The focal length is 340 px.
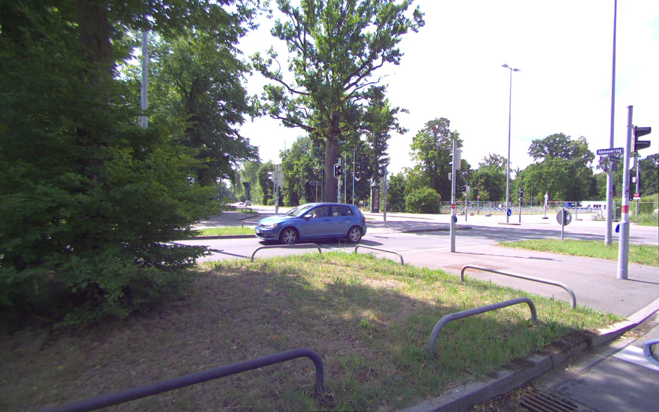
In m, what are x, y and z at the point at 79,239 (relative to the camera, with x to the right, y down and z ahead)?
(-2.66, 0.31, 3.56)

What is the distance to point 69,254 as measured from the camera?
3417mm

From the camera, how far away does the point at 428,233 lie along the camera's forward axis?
15559mm

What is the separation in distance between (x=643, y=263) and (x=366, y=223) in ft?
26.5

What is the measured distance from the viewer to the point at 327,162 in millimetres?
24605

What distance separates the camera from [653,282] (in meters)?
6.70

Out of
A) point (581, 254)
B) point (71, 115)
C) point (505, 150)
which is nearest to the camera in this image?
point (71, 115)

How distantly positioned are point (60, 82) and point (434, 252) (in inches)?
363

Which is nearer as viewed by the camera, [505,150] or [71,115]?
[71,115]

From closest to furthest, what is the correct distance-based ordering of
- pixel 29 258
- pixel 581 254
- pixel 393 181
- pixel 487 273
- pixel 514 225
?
pixel 29 258 → pixel 487 273 → pixel 581 254 → pixel 514 225 → pixel 393 181

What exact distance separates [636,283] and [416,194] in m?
49.4

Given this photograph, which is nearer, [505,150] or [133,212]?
[133,212]

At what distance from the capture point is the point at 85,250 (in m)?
3.38

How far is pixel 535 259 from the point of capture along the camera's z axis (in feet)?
28.7

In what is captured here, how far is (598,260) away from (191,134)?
30381 mm

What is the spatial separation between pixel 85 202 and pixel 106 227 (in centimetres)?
62

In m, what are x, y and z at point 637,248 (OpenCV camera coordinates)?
(9.45, 1.18, 10.45)

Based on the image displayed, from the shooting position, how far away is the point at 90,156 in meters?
3.77

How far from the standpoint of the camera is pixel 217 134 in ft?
103

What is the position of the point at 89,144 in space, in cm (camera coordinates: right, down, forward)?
(-280, -71, 391)

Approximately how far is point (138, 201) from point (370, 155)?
69379 millimetres

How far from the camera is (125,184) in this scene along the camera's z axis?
3.57m

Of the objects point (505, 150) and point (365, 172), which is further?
point (365, 172)
